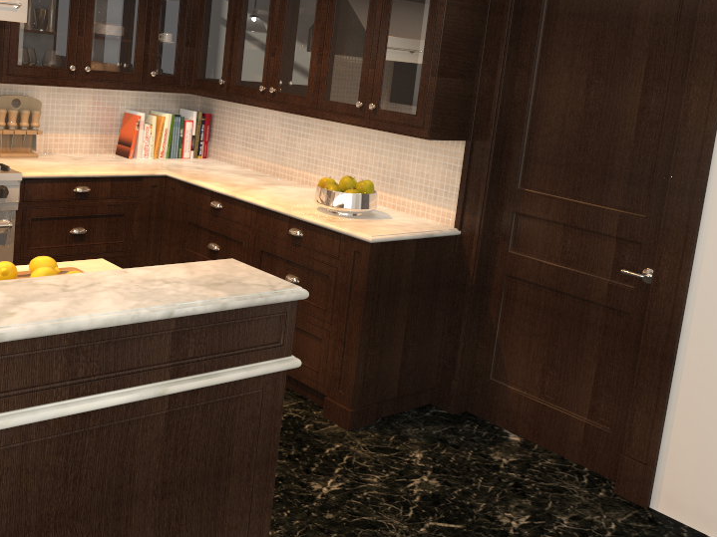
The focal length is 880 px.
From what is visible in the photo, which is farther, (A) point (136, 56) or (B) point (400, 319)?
(A) point (136, 56)

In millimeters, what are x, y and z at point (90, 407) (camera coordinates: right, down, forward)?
(-572, 297, 1879)

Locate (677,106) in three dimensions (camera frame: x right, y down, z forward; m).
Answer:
(1.28, -0.66, 3.59)

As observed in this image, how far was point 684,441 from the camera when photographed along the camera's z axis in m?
3.65

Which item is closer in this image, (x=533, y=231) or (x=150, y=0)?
(x=533, y=231)

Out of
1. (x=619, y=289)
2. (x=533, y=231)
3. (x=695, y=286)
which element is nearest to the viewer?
(x=695, y=286)

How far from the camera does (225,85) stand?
5.08 metres

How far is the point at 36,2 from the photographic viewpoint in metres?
4.54

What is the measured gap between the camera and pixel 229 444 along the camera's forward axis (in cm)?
223

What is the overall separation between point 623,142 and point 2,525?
2898mm

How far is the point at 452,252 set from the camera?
434cm

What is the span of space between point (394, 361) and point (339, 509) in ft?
3.21

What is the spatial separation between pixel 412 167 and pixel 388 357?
3.23ft

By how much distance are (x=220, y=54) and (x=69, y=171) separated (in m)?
1.16

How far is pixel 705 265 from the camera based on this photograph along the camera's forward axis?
3.51m

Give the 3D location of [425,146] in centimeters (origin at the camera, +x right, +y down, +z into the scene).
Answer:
(34, -61, 443)

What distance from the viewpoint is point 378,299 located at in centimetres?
404

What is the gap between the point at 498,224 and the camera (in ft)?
14.0

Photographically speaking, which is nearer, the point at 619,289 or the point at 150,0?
the point at 619,289

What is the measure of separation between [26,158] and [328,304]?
6.68ft

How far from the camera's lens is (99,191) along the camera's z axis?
188 inches

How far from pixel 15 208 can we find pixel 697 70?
325 centimetres

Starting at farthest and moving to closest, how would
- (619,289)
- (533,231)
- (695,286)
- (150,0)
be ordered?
1. (150,0)
2. (533,231)
3. (619,289)
4. (695,286)
